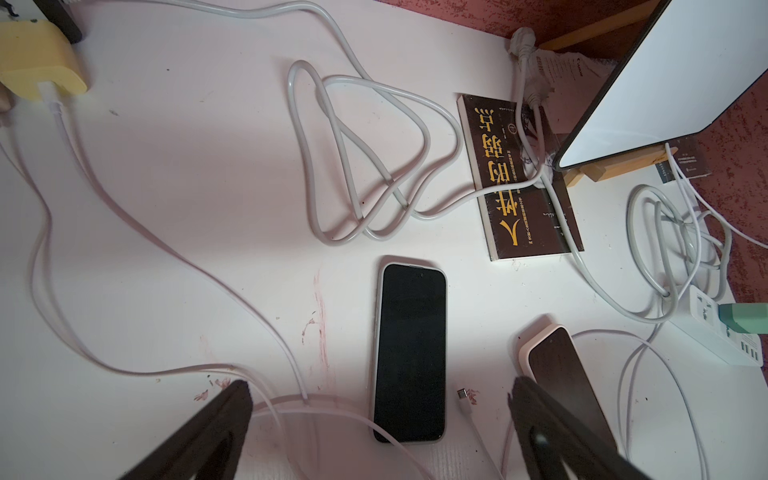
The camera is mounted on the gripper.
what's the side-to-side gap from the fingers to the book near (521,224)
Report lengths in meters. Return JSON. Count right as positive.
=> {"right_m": 0.173}
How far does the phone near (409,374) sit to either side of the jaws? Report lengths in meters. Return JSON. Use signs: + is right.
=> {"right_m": 0.026}
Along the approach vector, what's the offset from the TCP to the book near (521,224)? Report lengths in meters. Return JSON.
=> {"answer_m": 0.241}
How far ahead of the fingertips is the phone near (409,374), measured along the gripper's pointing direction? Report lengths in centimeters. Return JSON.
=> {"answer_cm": 10.7}
